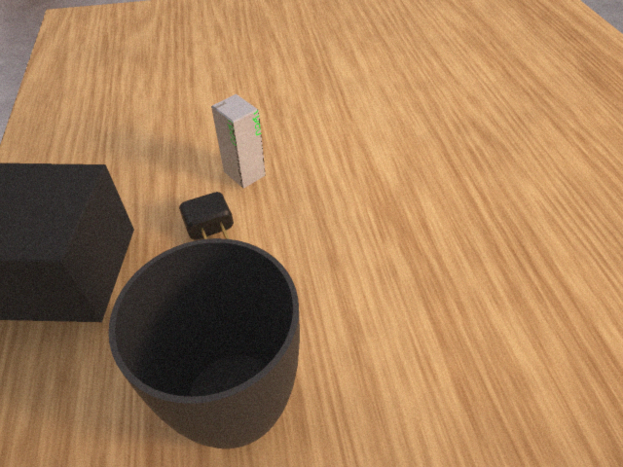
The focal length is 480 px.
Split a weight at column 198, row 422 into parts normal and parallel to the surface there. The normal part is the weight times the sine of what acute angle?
1 deg
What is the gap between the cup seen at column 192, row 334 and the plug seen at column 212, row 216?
0.07 metres
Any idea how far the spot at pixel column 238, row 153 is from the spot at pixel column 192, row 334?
0.14 metres
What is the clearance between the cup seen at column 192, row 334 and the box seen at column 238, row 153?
0.12 metres
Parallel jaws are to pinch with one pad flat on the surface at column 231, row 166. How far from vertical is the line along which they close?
90 deg
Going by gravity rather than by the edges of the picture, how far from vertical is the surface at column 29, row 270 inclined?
0 deg
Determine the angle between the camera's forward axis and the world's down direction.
40 deg
